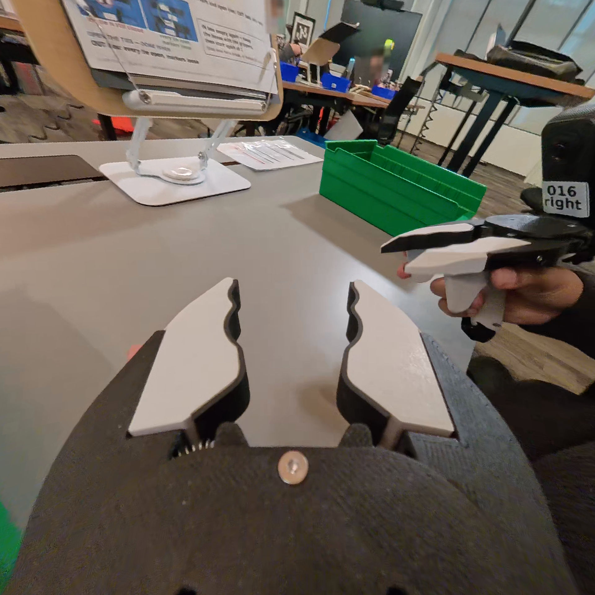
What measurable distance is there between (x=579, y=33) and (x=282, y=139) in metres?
6.72

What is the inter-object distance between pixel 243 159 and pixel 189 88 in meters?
0.30

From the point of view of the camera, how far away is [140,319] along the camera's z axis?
24.3cm

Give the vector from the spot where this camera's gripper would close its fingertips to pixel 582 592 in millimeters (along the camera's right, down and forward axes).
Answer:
(172, 185, 4)

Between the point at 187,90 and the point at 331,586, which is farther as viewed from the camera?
the point at 187,90

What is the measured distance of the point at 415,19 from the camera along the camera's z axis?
4.52 metres

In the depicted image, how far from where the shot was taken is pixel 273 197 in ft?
1.64

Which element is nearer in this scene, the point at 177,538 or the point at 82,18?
the point at 177,538

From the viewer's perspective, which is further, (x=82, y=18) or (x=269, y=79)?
(x=269, y=79)

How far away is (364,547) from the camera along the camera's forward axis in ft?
0.13

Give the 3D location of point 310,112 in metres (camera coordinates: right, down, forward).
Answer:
(0.148, -2.175, 2.942)

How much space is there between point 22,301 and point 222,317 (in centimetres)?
26.0

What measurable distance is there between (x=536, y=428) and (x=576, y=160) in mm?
239

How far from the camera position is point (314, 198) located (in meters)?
0.54

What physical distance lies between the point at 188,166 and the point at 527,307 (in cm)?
57.5

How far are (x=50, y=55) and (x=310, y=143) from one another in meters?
0.76

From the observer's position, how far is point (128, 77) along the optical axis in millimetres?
277

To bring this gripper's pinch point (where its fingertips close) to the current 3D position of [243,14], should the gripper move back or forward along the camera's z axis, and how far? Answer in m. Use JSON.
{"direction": "forward", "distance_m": 0.214}

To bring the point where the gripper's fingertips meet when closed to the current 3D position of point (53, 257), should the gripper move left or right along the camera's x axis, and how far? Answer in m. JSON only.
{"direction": "left", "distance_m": 0.265}

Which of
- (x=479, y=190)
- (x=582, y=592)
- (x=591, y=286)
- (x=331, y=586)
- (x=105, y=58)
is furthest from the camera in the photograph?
(x=479, y=190)

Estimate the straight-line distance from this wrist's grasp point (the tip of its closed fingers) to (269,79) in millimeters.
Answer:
443

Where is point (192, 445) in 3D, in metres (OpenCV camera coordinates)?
(-0.027, 0.038, 0.064)

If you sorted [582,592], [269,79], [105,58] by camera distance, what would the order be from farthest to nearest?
[269,79] → [105,58] → [582,592]

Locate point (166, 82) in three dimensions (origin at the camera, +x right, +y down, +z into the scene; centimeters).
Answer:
(-16.0, -26.1, 30.4)

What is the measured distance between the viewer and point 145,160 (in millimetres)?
482

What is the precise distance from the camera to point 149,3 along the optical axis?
0.907 ft

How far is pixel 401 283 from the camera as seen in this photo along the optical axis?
0.38 metres
